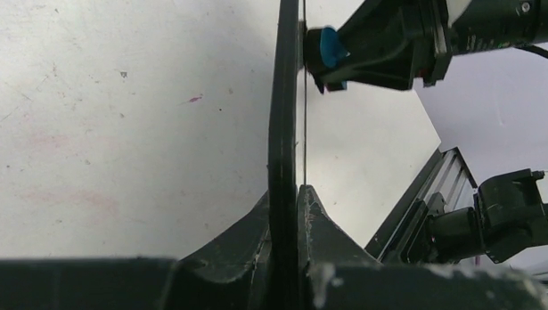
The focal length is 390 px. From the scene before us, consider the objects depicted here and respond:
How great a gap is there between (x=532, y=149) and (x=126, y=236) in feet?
2.304

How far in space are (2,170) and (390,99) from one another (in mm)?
525

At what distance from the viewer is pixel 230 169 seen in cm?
30.1

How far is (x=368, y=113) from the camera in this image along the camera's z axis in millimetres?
521

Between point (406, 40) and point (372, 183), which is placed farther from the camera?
point (372, 183)

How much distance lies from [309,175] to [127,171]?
0.585ft

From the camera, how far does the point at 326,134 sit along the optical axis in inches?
16.55

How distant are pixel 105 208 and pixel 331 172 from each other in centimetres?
23.3

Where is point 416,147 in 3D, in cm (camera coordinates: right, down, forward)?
(23.1, -1.2, 60.6)

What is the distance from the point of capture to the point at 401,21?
0.241 meters

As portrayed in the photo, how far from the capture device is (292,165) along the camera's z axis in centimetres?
8.3

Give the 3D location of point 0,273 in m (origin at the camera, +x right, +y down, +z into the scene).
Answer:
(-0.023, 0.010, 0.035)

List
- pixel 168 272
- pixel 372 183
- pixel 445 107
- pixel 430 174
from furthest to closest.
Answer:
pixel 445 107, pixel 430 174, pixel 372 183, pixel 168 272

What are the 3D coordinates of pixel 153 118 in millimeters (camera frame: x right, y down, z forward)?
(-81, -25, 268)

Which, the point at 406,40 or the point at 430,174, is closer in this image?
the point at 406,40

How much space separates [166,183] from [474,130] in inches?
25.15

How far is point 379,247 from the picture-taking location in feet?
1.355

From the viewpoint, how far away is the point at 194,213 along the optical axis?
0.263 meters

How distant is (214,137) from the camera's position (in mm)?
301

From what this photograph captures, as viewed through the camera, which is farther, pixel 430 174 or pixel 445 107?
pixel 445 107

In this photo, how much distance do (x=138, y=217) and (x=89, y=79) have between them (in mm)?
90

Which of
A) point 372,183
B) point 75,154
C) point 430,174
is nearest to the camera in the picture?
point 75,154

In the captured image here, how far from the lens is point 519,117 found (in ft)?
2.141
